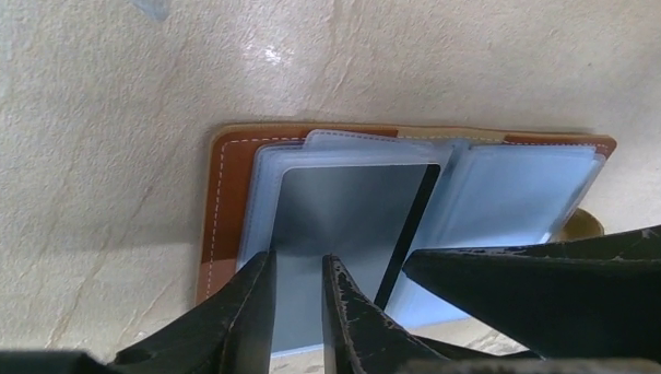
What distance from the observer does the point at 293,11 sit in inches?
4.52

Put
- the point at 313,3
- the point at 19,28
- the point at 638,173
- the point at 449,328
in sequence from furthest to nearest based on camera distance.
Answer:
the point at 449,328 > the point at 638,173 > the point at 313,3 > the point at 19,28

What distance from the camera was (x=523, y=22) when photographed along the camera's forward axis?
143 millimetres

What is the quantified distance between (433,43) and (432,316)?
0.422 ft

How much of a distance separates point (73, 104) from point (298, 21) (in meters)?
0.06

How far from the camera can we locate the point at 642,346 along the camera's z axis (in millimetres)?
137

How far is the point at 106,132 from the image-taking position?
0.380 feet

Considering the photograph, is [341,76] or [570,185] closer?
[341,76]

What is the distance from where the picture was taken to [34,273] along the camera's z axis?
13.3 cm

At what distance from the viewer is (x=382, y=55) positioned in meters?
0.13

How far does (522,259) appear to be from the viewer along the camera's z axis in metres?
0.14

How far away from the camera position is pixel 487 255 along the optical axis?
147 mm

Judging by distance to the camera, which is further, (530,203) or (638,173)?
(638,173)

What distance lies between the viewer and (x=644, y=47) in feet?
0.56

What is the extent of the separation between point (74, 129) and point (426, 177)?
10.8 cm

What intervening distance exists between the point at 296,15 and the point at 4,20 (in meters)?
0.06

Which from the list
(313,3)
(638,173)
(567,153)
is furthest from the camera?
(638,173)

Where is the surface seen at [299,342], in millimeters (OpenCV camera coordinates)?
(-13, 64, 192)

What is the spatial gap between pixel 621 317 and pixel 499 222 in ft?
0.20

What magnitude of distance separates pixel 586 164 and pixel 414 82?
0.09m

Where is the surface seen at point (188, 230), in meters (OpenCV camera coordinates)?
(-0.044, 0.013, 0.145)

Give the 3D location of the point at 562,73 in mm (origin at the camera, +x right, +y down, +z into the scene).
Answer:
(81, -39, 163)
